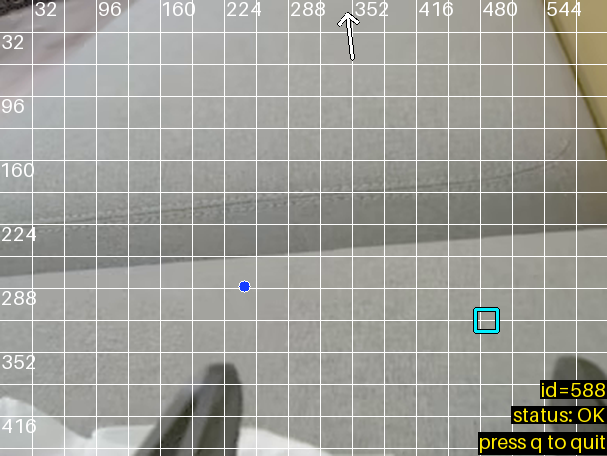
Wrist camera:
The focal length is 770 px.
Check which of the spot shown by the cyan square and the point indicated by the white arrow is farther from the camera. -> point indicated by the white arrow
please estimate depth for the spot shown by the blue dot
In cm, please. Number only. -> 36.7
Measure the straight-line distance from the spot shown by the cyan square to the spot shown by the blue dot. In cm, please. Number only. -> 12.2
